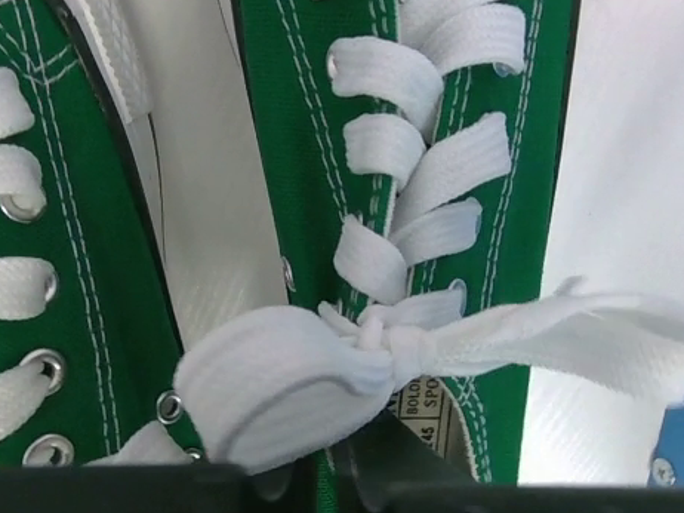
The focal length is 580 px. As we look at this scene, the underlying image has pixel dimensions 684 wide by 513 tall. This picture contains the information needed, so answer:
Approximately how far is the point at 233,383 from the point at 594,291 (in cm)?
15.0

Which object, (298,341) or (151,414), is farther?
(151,414)

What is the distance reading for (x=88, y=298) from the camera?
11.6cm

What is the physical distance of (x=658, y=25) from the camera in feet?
0.566

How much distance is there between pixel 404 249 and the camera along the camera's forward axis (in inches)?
4.76

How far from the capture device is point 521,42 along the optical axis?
128 mm

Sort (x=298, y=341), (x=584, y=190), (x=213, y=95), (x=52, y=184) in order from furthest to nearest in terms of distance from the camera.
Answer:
(x=584, y=190)
(x=213, y=95)
(x=52, y=184)
(x=298, y=341)

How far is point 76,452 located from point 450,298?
8.4 centimetres

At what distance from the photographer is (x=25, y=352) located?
10.7 centimetres

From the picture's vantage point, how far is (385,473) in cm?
7.3

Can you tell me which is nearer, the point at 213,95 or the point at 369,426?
the point at 369,426

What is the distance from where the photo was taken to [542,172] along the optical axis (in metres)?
0.140

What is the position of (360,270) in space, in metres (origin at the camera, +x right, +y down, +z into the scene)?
(0.004, 0.003, 0.113)

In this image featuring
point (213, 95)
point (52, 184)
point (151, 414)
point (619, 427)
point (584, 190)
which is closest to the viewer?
point (52, 184)

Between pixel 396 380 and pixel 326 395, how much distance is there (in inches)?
0.64

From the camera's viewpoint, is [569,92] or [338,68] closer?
[338,68]

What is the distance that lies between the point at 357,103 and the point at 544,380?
0.420ft

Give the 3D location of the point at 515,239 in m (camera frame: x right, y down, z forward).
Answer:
(0.041, -0.004, 0.137)

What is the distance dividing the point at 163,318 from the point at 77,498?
10.7 cm

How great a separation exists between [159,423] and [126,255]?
0.124 ft

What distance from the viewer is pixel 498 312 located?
0.100m

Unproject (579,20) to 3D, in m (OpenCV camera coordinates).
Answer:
(0.067, -0.067, 0.169)

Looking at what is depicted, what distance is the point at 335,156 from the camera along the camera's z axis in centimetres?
12.0
